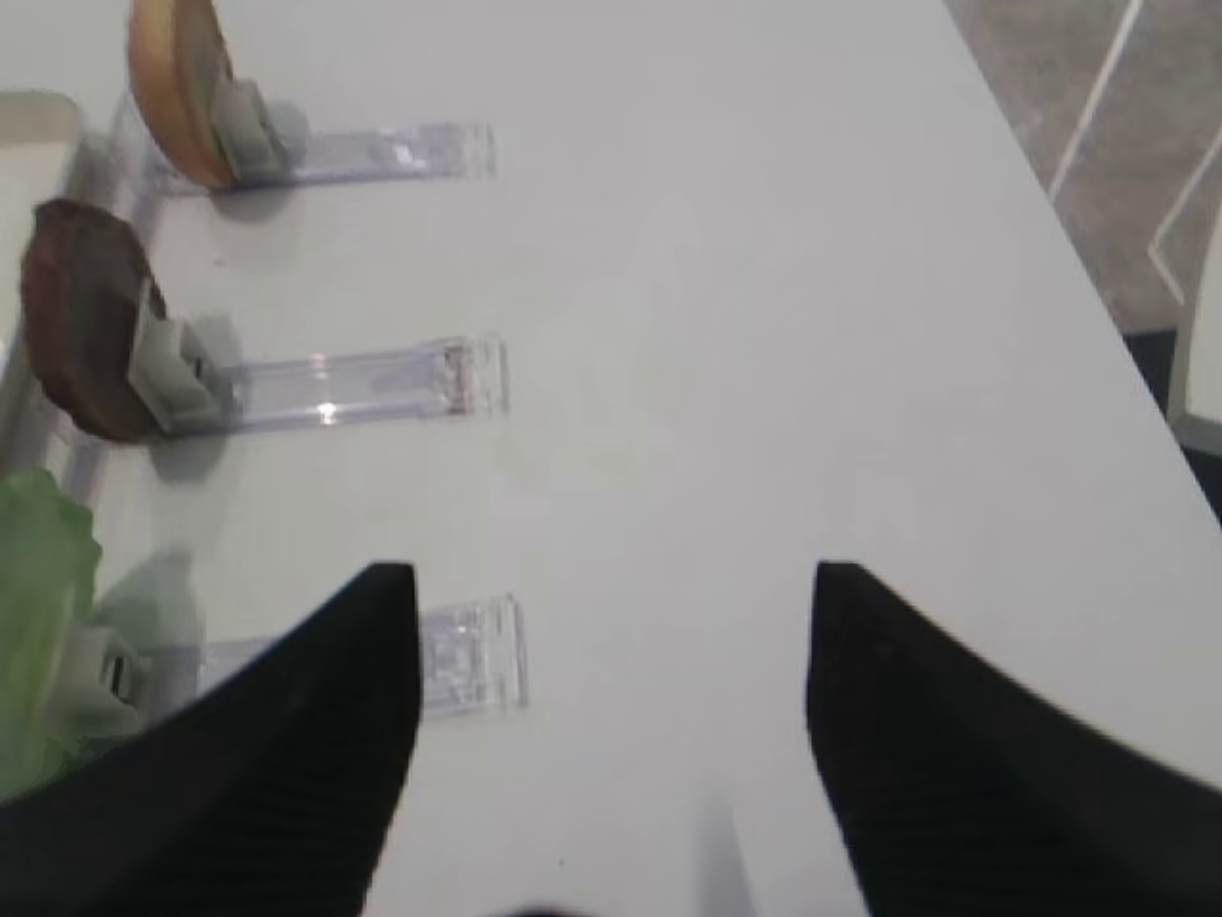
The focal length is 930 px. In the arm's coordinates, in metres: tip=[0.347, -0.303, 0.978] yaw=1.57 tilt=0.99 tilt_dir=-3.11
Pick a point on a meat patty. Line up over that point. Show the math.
Meat patty: pixel (83, 321)
Going straight down, the gripper lands at: (633, 887)
Error right in the picture ~ -0.181 m
Error up in the picture ~ 0.159 m
Picture right, in the arm's axes = (cos(yaw), sin(yaw)) = (cos(1.57), sin(1.57)) = (0.001, 1.000)
Picture up, in the arm's axes = (-sin(yaw), cos(yaw)) = (-1.000, 0.001)
Move = error right * picture right + error up * picture up = -0.181 * (0.001, 1.000) + 0.159 * (-1.000, 0.001) = (-0.159, -0.181) m
New position = tip + move = (0.347, -0.303) + (-0.159, -0.181) = (0.188, -0.484) m
Distance to move = sqrt((-0.159)**2 + (-0.181)**2) = 0.241 m
Lined up before moving (within 0.02 m)? 0.241 >= 0.02, so no
